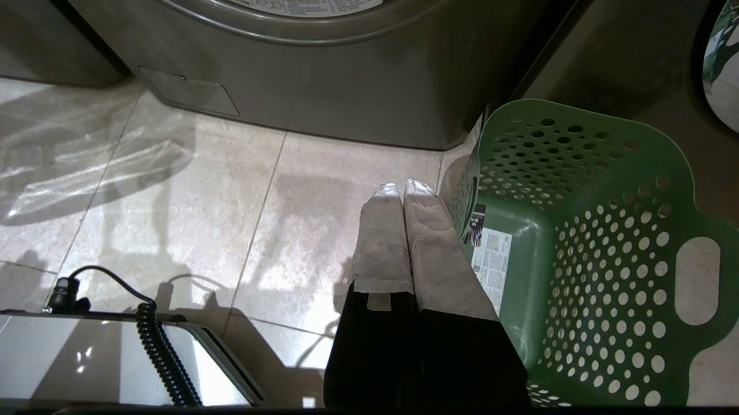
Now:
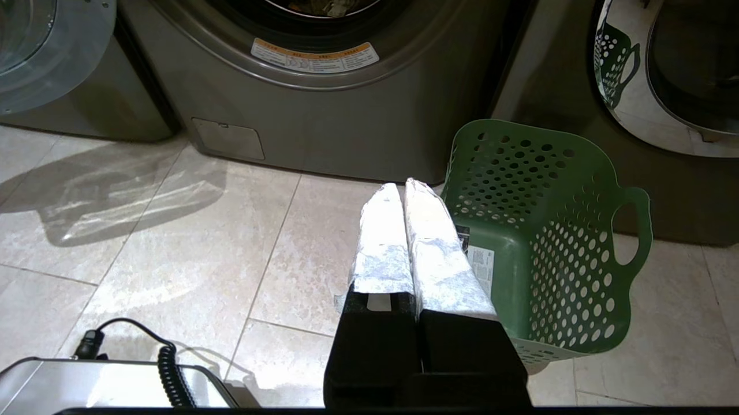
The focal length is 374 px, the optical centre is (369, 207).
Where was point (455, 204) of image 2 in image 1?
[473, 180]
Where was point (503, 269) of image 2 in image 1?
[520, 257]
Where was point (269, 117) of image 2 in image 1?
[237, 71]
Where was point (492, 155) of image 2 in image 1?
[527, 138]
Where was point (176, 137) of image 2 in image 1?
[129, 80]
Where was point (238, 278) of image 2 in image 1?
[216, 265]
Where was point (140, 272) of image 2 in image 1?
[103, 257]
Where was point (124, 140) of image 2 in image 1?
[65, 84]
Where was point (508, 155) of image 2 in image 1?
[549, 140]
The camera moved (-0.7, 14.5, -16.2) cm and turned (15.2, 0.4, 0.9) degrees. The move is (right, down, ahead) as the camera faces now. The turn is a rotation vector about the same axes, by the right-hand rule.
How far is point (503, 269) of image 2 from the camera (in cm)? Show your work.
In image 1: (520, 257)
Lens distortion: small
Corrected for the turn = (520, 257) rotated by (-15.2, -0.4, -0.9) degrees = (530, 361)
Shift in y = 361 - 269 = 92 px
Pixels from centre = 361 - 207 = 154 px
Depth = (focal length * move down - pixels from centre * move ahead) / shift = (374 * 14.5 - 154 * (-16.2)) / 92 = (5423 - (-2494.8)) / 92 = 7917.8 / 92 = 86.1 cm
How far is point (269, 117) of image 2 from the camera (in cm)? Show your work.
In image 1: (237, 71)
Lens distortion: small
Corrected for the turn = (237, 71) rotated by (-15.2, -0.4, -0.9) degrees = (240, 177)
Shift in y = 177 - 117 = 60 px
Pixels from centre = 177 - 207 = -30 px
Depth = (focal length * move down - pixels from centre * move ahead) / shift = (374 * 14.5 - (-30) * (-16.2)) / 60 = (5423 - 486) / 60 = 4937 / 60 = 82.3 cm
